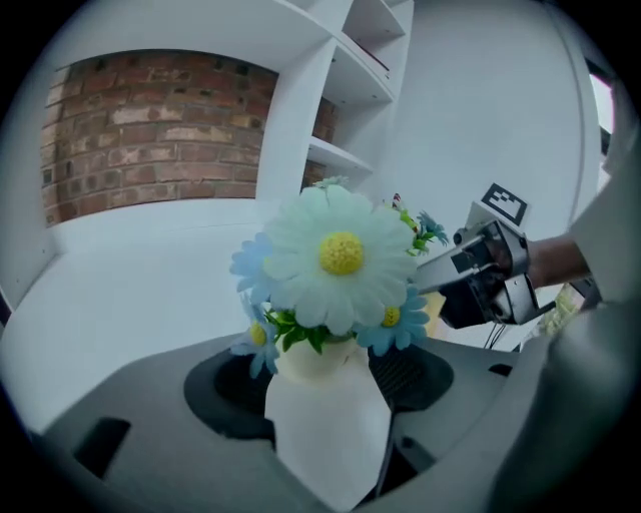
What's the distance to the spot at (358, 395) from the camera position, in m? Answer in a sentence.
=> Seen from the camera, the spot at (358, 395) lies at a depth of 0.130 m.
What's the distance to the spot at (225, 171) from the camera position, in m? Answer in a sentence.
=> Seen from the camera, the spot at (225, 171) lies at a depth of 0.413 m.
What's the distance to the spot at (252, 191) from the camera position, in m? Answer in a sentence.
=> Seen from the camera, the spot at (252, 191) lies at a depth of 0.510 m.
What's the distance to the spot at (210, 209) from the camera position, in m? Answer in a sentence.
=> Seen from the camera, the spot at (210, 209) lies at a depth of 0.368 m.
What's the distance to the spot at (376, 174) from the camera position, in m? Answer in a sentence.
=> Seen from the camera, the spot at (376, 174) lies at a depth of 0.432 m.
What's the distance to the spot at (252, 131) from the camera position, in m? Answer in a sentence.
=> Seen from the camera, the spot at (252, 131) lies at a depth of 0.396 m.
